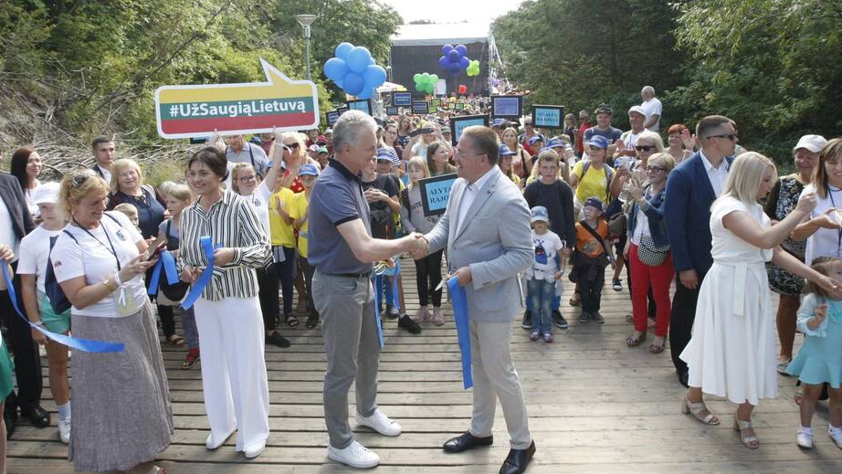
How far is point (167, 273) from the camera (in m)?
3.26
